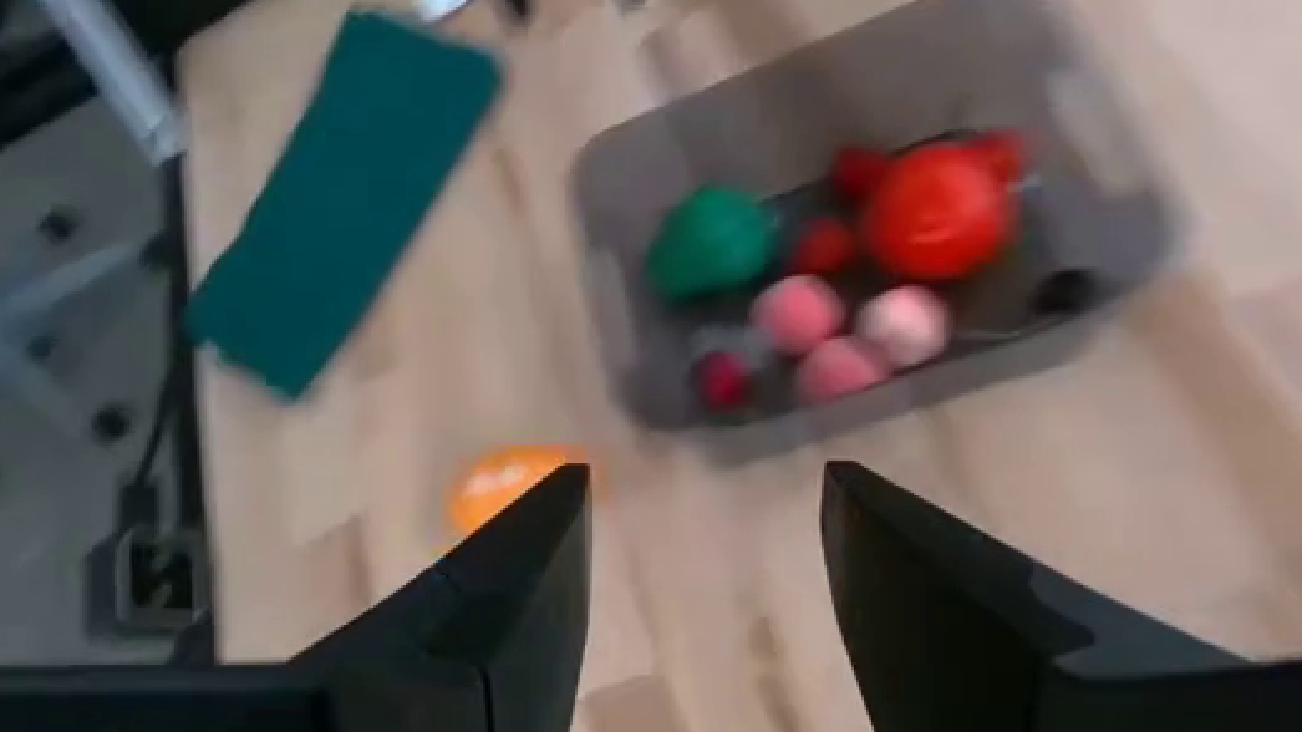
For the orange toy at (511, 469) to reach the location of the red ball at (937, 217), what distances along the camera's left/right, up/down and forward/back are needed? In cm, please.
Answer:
Right by 17.4 cm / up by 10.4 cm / back by 3.4 cm.
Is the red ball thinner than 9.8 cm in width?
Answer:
Yes.
